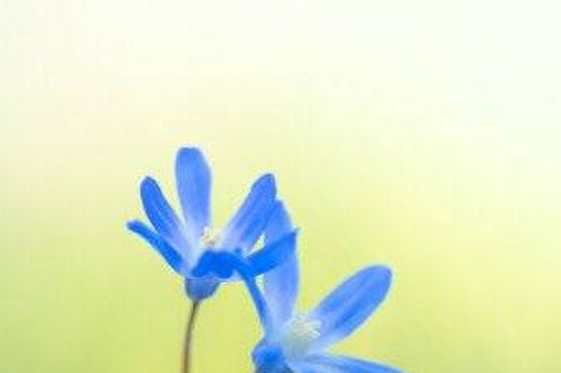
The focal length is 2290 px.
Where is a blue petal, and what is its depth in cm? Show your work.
Position in the image: (284, 271)
Opposite edges: (279, 202), (282, 321)
Apparent size = √((282 − 279)² + (321 − 202)²) = 119 px
True size ≈ 1.5 cm
Distance = focal length × true size ÷ apparent size = 2290 × 1.5 ÷ 119 = 28.9 cm
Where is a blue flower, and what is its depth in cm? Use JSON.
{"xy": [322, 332], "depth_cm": 30.0}
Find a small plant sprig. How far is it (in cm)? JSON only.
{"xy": [281, 335], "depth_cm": 29.6}
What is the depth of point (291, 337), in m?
0.297
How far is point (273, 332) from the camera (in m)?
0.294
